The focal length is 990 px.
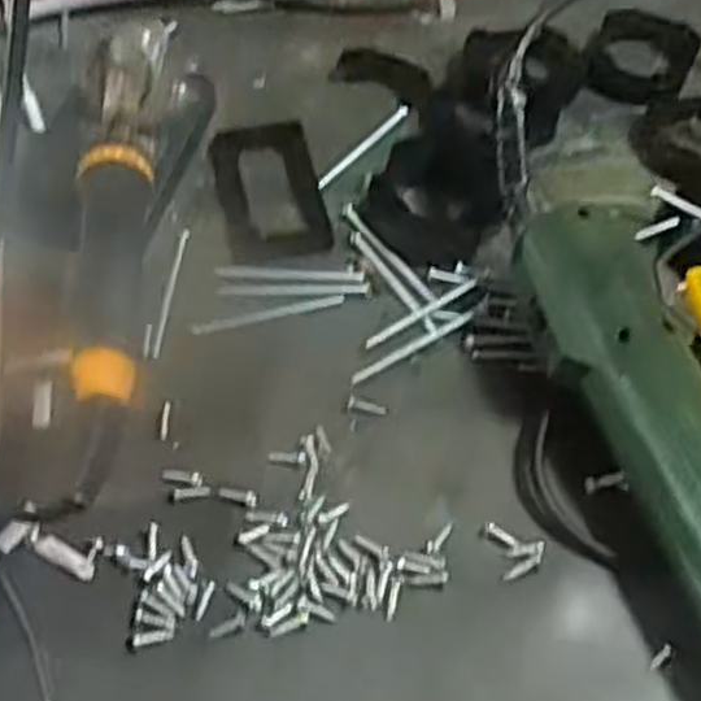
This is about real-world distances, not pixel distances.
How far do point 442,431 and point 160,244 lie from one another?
0.477 feet

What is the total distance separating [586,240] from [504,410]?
7.0cm

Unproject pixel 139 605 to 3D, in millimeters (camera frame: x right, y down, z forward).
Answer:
(-71, 86, 328)

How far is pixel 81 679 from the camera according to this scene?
314mm

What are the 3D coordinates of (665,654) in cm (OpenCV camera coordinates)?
(10.4, 10.0, 32.4)

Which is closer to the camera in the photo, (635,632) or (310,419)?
(635,632)

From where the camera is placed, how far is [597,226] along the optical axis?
36.8cm

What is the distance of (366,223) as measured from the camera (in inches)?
16.80

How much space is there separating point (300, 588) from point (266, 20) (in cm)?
31.0

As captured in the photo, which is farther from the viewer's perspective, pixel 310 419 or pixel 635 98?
pixel 635 98

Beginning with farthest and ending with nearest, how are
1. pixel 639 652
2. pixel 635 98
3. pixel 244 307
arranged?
pixel 635 98
pixel 244 307
pixel 639 652

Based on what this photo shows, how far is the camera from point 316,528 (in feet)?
1.137

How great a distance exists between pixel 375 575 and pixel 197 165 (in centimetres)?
21.1

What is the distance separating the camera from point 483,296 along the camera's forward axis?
0.405 metres

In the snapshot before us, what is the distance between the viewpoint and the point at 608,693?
1.043ft

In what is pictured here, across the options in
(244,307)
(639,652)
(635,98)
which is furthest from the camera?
(635,98)

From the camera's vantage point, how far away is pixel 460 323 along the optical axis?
39.8 centimetres

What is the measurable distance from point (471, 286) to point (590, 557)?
0.123m

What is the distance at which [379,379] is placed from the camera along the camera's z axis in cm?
38.5

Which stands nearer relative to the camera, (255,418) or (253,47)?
(255,418)

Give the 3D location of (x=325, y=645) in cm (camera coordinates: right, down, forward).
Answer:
(-0.8, 9.8, 32.5)

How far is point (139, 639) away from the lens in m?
0.322

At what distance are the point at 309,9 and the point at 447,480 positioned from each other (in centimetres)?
28.2
